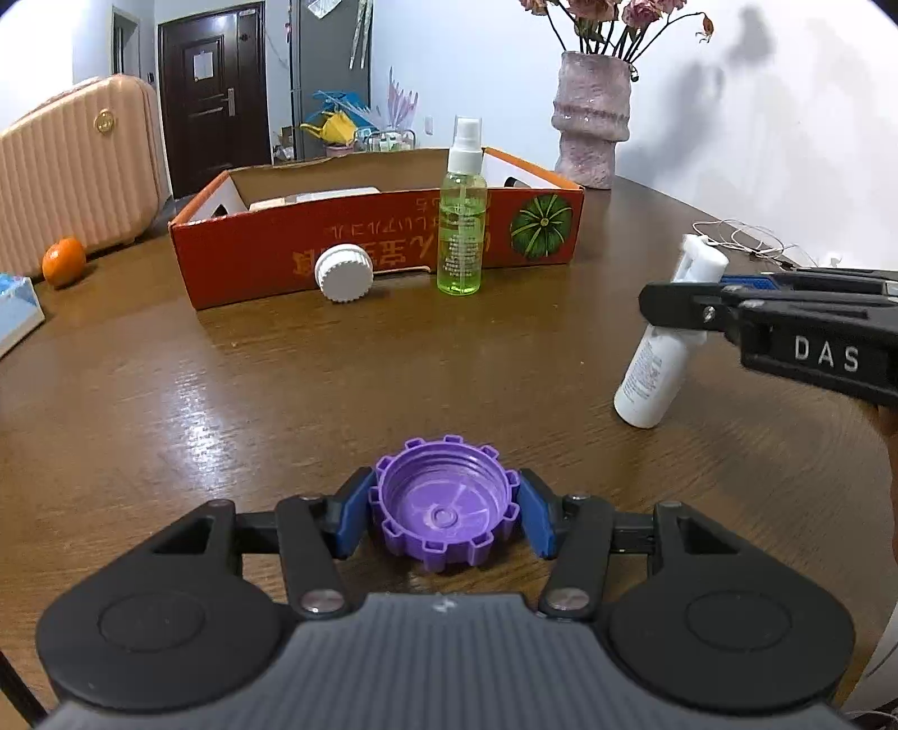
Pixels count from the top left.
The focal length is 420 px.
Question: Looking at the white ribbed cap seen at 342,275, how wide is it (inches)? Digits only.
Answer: 1.6

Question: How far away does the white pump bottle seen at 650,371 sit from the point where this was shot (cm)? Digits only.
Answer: 18.0

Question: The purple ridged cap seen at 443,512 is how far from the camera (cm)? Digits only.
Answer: 14.0

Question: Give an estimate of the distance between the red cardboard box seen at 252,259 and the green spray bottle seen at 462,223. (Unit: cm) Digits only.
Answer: 15.3

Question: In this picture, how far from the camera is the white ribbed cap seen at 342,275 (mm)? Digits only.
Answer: 274

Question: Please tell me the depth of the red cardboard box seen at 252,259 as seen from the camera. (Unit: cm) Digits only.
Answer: 27.4

